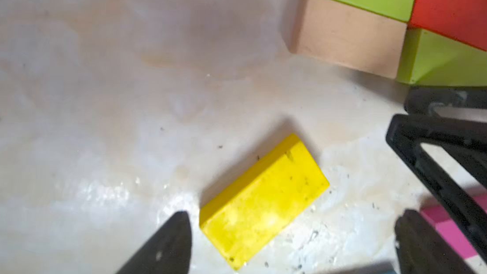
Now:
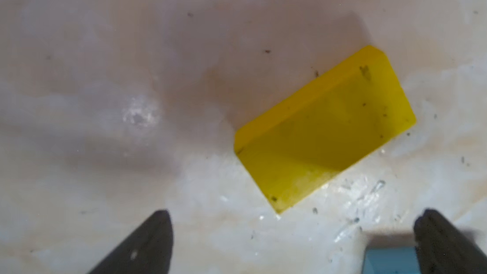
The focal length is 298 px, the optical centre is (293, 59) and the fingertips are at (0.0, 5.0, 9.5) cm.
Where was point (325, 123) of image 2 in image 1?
[265, 195]
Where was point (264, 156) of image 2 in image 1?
[222, 226]
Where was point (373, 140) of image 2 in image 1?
[302, 203]
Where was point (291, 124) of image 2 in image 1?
[242, 198]
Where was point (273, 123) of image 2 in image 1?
[227, 200]
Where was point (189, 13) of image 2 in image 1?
[161, 128]
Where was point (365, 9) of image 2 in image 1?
[288, 108]
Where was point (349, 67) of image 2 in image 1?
[280, 150]
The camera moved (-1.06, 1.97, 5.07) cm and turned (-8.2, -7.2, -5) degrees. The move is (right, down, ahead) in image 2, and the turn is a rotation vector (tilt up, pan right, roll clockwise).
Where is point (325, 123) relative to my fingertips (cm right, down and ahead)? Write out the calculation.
Match in image 1: (265, 195)
Lens distortion: small
Without the rotation = (265, 195) rotated by (8.2, 7.2, 5) degrees = (294, 145)
Shift in x = 294 - 325 = -31 px
Pixels from centre = 294 - 293 = 1 px
Depth = (focal length * move right - pixels from centre * move ahead) / shift = (298 * (-1.06) - 1 * 5.07) / (-31) = (-315.88 - 5.07) / (-31) = -320.95 / (-31) = 10.4 cm
Right of the camera = (x - centre x) * depth / focal length = (325 - 293) * 10.4 / 298 = 1.1 cm
Down from the camera = (y - centre y) * depth / focal length = (123 - 59) * 10.4 / 298 = 2.2 cm
Offset = (right, down, depth) - fingertips = (1.1, 2.2, 10.4) - (0.0, 5.0, 9.5) = (1.1, -2.8, 0.9) cm
Between the fingers? no
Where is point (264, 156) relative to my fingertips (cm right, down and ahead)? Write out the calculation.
Match in image 1: (222, 226)
Lens distortion: small
Without the rotation = (222, 226) rotated by (8.2, 7.2, 5) degrees = (253, 166)
Shift in x = 253 - 264 = -11 px
Pixels from centre = 253 - 293 = -40 px
Depth = (focal length * move right - pixels from centre * move ahead) / shift = (298 * (-1.06) - (-40) * 5.07) / (-11) = (-315.88 - (-202.8)) / (-11) = -113.08 / (-11) = 10.3 cm
Right of the camera ~ -1.0 cm
Down from the camera ~ 3.2 cm
Offset = (right, down, depth) - fingertips = (-1.0, 3.2, 10.3) - (0.0, 5.0, 9.5) = (-1.0, -1.8, 0.8) cm
Between the fingers? no
